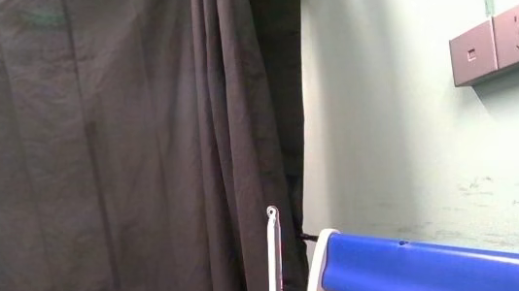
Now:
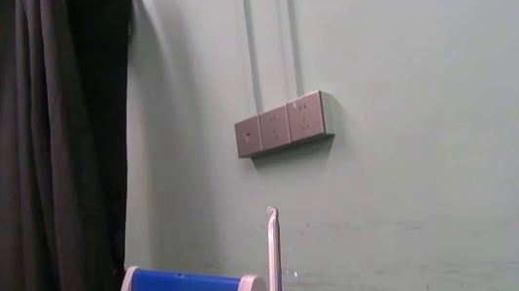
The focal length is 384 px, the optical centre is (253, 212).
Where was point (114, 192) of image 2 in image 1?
[290, 148]
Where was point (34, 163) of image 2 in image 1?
[212, 120]
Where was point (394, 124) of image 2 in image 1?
out of view
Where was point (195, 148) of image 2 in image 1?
[386, 87]
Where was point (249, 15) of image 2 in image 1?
out of view
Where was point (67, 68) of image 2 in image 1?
[240, 10]
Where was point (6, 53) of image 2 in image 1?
[183, 12]
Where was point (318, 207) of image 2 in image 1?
out of view
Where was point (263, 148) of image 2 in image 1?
[499, 66]
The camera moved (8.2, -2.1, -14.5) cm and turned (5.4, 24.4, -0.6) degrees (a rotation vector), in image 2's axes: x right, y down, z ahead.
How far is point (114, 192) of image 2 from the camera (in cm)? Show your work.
In image 1: (290, 148)
Lens distortion: small
With the camera's turn undone = (290, 148) rotated by (-5.4, -24.4, 0.6) degrees = (122, 182)
Parallax in y = 182 − 192 = -10 px
Pixels from centre = 182 − 212 = -30 px
Depth = (focal length × move down − pixels from centre × move ahead) / parallax = (384 × (-2.1) − (-30) × (-14.5)) / (-10) = (-806.4 − 435) / (-10) = -1241.4 / (-10) = 124.1 cm
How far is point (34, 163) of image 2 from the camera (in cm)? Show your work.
In image 1: (212, 120)
Lens distortion: small
With the camera's turn undone = (212, 120) rotated by (-5.4, -24.4, 0.6) degrees = (31, 146)
Parallax in y = 146 − 163 = -17 px
Pixels from centre = 146 − 212 = -66 px
Depth = (focal length × move down − pixels from centre × move ahead) / parallax = (384 × (-2.1) − (-66) × (-14.5)) / (-17) = (-806.4 − 957) / (-17) = -1763.4 / (-17) = 103.7 cm
